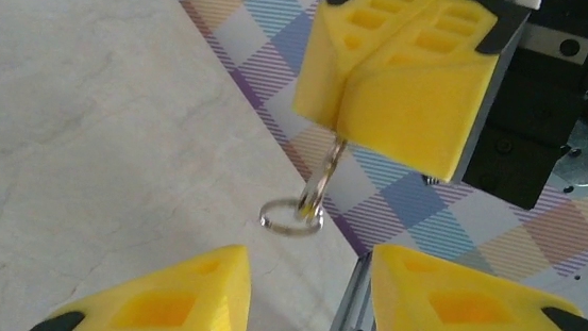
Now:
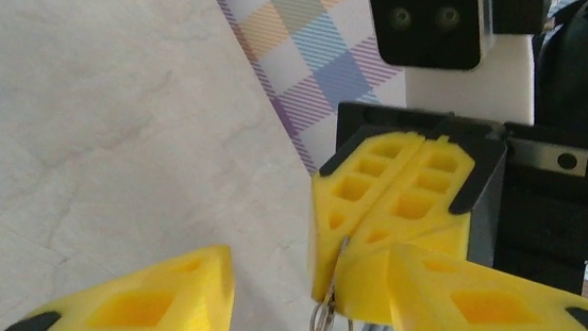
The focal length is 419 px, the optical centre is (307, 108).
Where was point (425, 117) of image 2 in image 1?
moved
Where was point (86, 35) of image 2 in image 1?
[6, 23]
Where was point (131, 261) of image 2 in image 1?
[83, 256]
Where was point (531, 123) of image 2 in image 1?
moved
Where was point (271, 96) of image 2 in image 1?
[230, 68]
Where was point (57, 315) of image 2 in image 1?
on the gripper
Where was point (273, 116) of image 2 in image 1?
[234, 88]
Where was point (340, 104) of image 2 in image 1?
moved
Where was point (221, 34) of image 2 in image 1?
[168, 9]
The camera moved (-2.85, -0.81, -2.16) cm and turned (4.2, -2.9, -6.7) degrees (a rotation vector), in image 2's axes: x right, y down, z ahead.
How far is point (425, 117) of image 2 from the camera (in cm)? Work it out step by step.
In image 1: it moved, so can't triangulate
Estimated depth ~ 16.5 cm
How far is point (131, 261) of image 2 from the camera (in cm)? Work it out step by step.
In image 1: (83, 256)
Lens distortion: small
Corrected for the turn = (83, 256) rotated by (-4.2, 2.9, 6.7) degrees = (87, 261)
Shift in x = 87 - 131 = -44 px
Pixels from centre = 87 - 307 = -220 px
Depth = (focal length * move right - pixels from centre * move ahead) / shift = (419 * (-2.85) - (-220) * (-2.16)) / (-44) = (-1194.15 - 475.2) / (-44) = -1669.35 / (-44) = 37.9 cm
